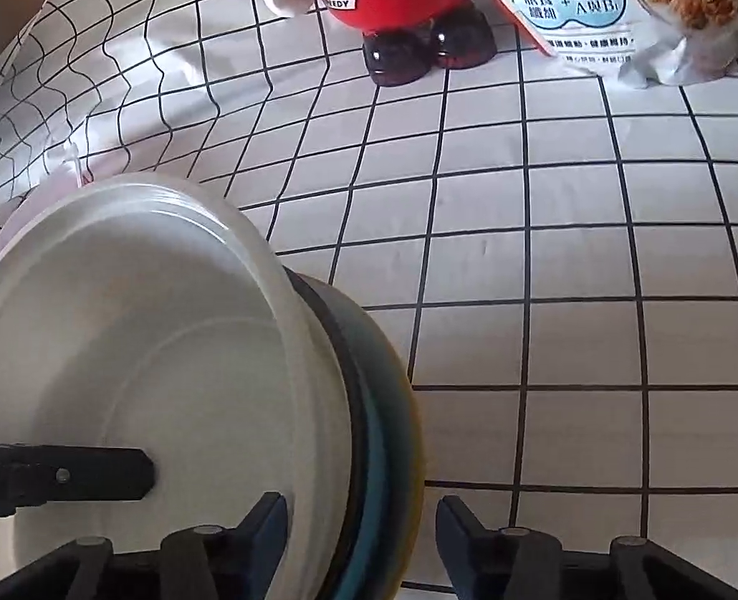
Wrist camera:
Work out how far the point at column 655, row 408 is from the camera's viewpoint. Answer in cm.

17.3 centimeters

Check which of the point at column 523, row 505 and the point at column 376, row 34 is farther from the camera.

the point at column 376, row 34

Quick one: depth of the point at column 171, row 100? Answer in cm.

40.0 centimeters

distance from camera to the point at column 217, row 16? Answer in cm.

37.3 centimeters

